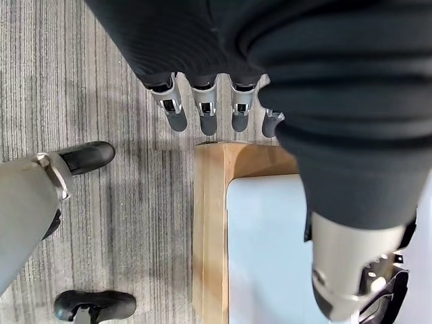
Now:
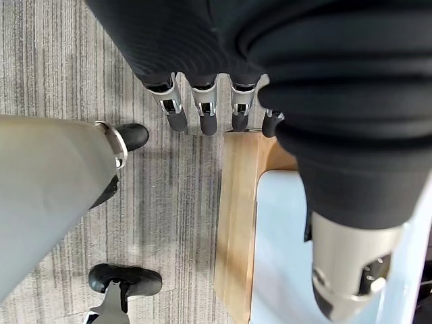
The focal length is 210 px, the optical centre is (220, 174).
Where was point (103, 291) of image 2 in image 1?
[71, 319]
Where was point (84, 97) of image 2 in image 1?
[45, 117]
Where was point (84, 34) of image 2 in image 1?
[45, 56]
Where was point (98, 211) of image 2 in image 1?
[62, 234]
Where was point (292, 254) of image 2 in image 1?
[260, 258]
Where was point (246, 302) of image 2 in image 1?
[223, 316]
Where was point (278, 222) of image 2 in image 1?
[246, 228]
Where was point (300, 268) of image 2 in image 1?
[267, 272]
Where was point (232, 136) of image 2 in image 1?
[201, 148]
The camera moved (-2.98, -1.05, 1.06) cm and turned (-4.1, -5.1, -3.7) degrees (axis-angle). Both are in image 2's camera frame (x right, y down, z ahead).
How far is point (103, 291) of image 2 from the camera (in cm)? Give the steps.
In image 1: (71, 319)
Lens distortion: small
Corrected for the turn = (71, 319) rotated by (4.1, 5.1, 3.7) degrees = (95, 282)
Shift in y = 282 - 291 = -9 px, too small to triangulate
Depth by eye ~ 52.1 cm
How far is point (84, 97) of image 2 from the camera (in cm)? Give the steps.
In image 1: (45, 117)
Lens distortion: small
Corrected for the turn = (45, 117) rotated by (4.1, 5.1, 3.7) degrees = (75, 95)
Shift in x = 75 - 84 = -9 px, too small to triangulate
Depth by eye ~ 50.4 cm
